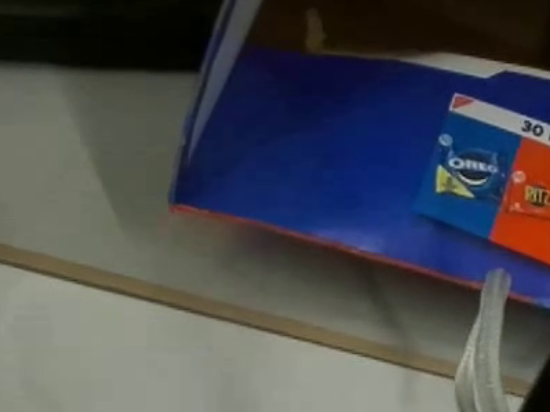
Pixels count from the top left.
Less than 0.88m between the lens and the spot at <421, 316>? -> yes
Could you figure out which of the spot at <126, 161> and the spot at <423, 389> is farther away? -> My answer is the spot at <126, 161>.
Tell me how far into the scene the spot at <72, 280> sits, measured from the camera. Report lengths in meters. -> It's about 0.333m away.
